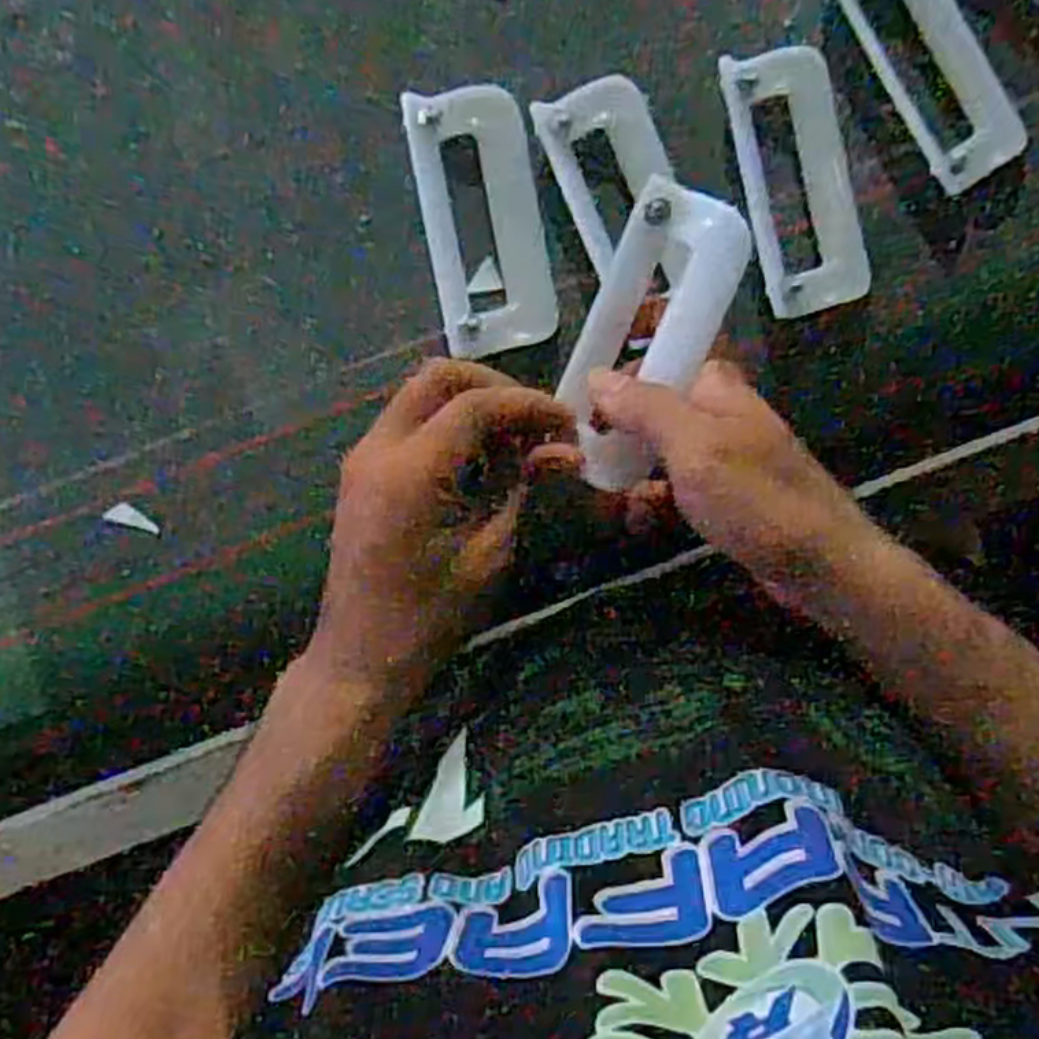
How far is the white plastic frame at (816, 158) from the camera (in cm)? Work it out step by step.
Edge pixels: (769, 50), (827, 310)
Actual size ≈ 12.9 cm
Apparent size = sqrt((827 - 769)^2 + (310 - 50)^2) = 266 px
Focal length ≈ 1000 px
Depth = focal length * actual size / apparent size = 1000 * 12.9 / 266 = 48.5 cm
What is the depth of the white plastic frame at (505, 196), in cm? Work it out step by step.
Edge pixels: (457, 87), (507, 351)
Actual size ≈ 13.1 cm
Apparent size = sqrt((507 - 457)^2 + (351 - 87)^2) = 269 px
Depth = focal length * actual size / apparent size = 1000 * 13.1 / 269 = 48.7 cm
